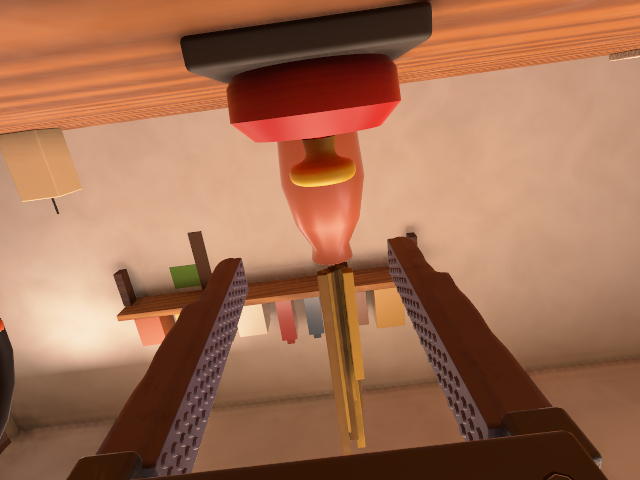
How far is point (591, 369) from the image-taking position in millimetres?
2704

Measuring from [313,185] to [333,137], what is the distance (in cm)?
2.1

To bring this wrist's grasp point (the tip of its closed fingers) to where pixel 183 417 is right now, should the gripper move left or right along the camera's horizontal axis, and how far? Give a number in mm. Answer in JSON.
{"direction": "left", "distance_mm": 31}

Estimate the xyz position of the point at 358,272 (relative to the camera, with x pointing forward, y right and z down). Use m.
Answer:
(2.435, 0.255, 0.215)

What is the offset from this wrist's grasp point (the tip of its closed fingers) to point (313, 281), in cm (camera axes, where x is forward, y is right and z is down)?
(222.7, -4.1, 25.9)

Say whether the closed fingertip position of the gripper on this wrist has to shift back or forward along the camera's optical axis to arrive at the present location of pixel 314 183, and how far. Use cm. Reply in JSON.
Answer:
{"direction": "back", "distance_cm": 2.3}

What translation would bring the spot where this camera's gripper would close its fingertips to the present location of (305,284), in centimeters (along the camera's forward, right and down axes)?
(220.1, -9.2, 27.5)

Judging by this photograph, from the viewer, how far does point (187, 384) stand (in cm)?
9.3

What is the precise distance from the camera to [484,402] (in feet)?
0.250

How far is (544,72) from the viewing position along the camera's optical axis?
6.835 feet

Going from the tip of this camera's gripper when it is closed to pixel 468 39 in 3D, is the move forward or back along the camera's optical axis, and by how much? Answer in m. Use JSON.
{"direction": "forward", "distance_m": 0.034}

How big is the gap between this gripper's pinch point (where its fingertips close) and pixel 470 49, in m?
0.199

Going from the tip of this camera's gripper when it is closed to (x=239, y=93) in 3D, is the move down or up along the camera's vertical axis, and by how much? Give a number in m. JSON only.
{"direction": "up", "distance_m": 0.061}

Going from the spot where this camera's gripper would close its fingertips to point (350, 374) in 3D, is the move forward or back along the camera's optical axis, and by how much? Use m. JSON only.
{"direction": "forward", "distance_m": 0.467}

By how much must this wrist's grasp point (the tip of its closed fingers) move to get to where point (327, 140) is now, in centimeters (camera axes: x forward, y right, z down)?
(-2.1, 0.5, -5.1)

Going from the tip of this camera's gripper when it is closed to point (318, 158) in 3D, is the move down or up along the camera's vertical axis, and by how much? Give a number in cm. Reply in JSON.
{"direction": "up", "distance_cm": 4.4}

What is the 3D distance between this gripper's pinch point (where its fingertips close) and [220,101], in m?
0.381

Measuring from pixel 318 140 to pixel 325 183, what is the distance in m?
0.017

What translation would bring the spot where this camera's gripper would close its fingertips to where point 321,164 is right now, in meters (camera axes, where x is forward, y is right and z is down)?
(-0.023, 0.002, -0.041)

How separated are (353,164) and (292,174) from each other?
2.5 cm
